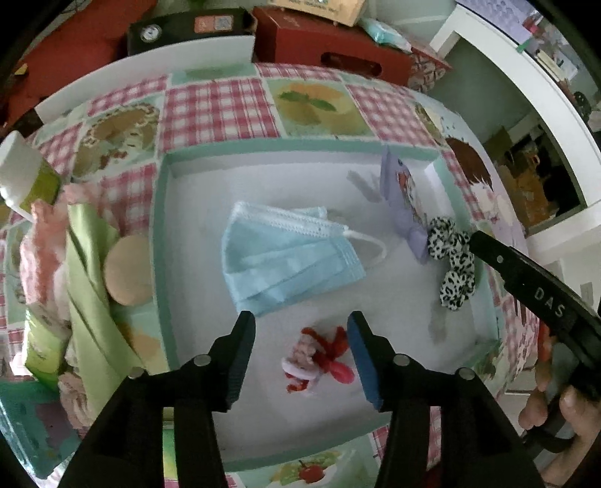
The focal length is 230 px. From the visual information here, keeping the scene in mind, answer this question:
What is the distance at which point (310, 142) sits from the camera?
182mm

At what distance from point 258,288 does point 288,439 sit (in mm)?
117

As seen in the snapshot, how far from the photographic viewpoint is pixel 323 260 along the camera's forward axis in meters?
0.15

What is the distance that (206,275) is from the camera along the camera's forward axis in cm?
15.2

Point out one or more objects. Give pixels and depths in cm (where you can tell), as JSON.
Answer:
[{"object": "leopard-print scrunchie", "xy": [455, 267], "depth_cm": 17.6}, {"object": "beige round puff", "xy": [128, 270], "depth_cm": 12.5}, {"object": "blue face mask", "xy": [286, 255], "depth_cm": 14.7}, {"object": "white-capped bottle", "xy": [19, 169]}, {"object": "green cloth", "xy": [90, 285]}, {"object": "purple snack packet", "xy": [402, 203], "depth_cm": 15.5}]

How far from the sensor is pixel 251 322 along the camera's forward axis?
0.11 meters

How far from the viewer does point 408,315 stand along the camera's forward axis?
0.18m

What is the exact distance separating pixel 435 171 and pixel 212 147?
24.7cm

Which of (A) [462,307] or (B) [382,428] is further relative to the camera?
(A) [462,307]

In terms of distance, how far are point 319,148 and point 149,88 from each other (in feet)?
0.79

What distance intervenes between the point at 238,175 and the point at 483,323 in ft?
0.98

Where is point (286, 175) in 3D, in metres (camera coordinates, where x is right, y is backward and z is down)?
(-0.011, -0.191, -0.072)

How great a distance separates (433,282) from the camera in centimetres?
19.9

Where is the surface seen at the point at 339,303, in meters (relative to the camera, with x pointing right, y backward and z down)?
(0.030, -0.170, 0.034)

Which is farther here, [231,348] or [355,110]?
[355,110]

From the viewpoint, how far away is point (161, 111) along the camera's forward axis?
0.18m

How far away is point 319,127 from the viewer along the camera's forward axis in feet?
0.73

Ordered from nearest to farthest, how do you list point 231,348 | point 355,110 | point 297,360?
point 231,348 < point 297,360 < point 355,110
